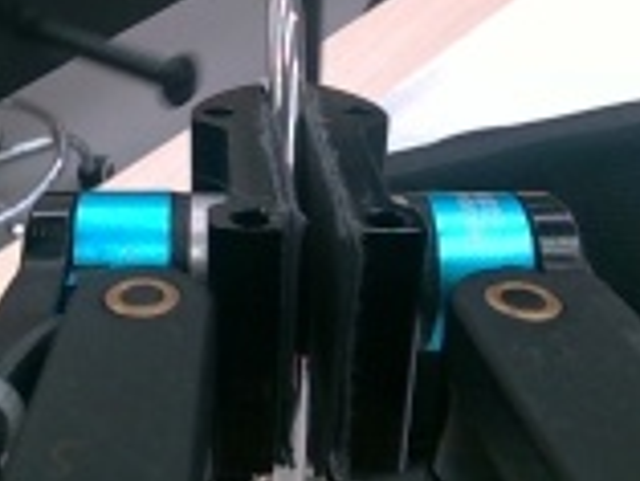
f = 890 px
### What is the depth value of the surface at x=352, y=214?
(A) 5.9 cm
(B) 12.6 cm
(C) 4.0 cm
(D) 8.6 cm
D

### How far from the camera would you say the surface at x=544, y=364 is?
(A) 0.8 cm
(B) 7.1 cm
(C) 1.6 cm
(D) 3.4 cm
B

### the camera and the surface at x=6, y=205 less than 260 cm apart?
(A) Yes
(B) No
A

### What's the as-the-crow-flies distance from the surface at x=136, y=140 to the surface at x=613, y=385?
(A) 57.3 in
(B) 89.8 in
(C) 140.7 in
A

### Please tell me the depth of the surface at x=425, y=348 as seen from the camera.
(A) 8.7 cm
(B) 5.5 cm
A

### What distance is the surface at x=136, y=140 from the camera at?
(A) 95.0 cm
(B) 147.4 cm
B

